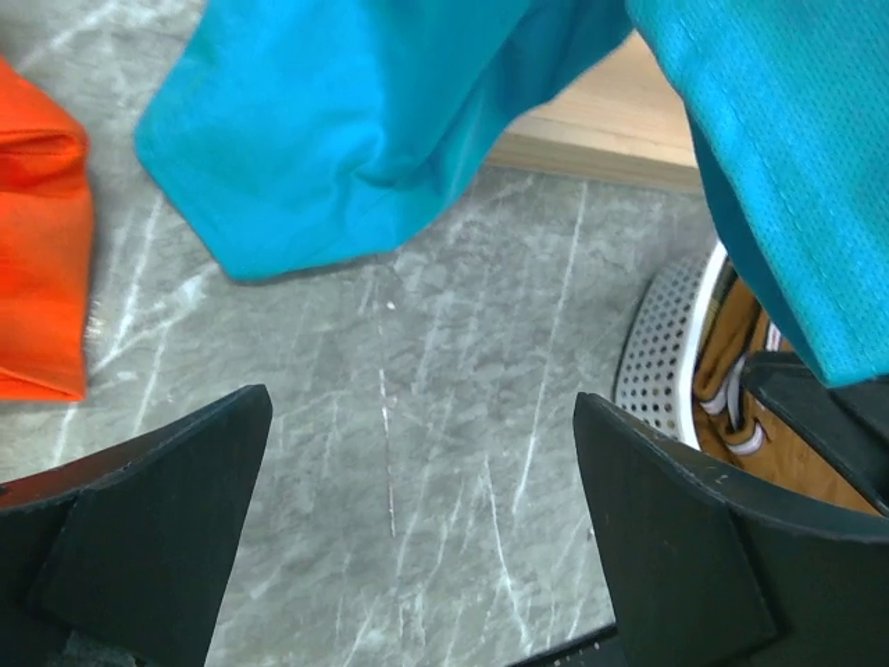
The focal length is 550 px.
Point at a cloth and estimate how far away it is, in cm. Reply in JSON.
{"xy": [45, 188], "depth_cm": 22.8}
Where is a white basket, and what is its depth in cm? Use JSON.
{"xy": [653, 388], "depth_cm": 40.5}
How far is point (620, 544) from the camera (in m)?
0.112
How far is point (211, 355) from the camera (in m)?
0.301
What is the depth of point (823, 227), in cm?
11.8
